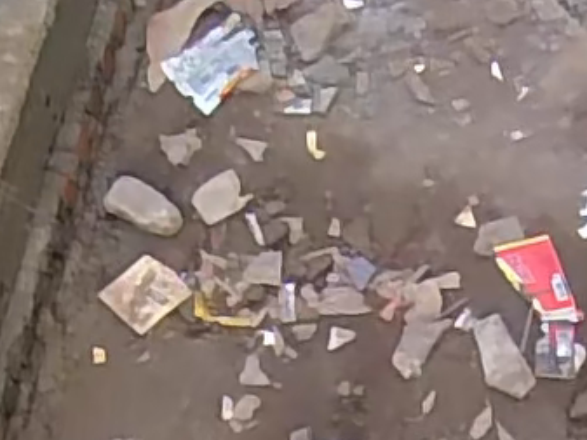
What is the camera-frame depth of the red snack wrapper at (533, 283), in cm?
144.9
